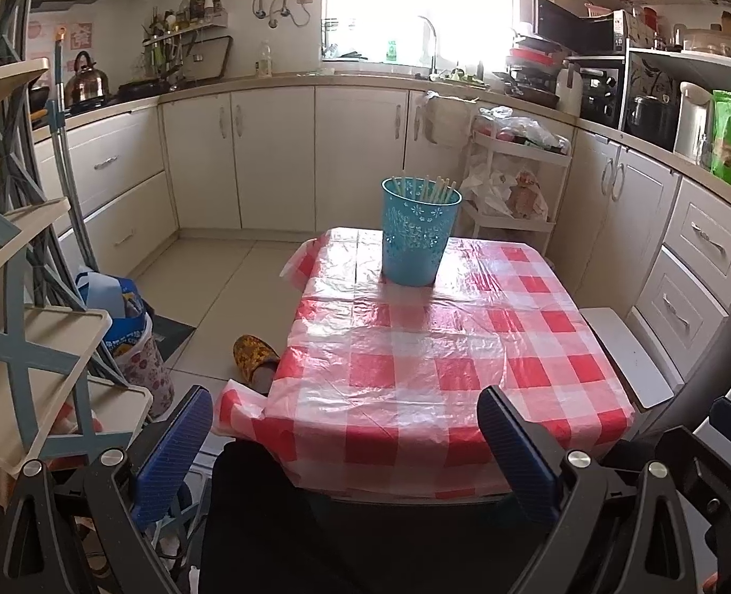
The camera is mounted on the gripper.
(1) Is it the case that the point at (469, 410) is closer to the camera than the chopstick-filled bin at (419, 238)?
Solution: Yes
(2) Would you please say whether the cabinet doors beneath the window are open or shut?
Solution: They are shut.
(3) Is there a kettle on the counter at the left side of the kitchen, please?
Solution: Yes, there is a kettle on the counter at the left.
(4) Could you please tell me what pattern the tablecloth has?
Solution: The tablecloth has a red, pink and white checked pattern.
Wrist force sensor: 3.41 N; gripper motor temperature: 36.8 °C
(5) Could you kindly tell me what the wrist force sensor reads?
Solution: The wrist force sensor reads 3.41 N.
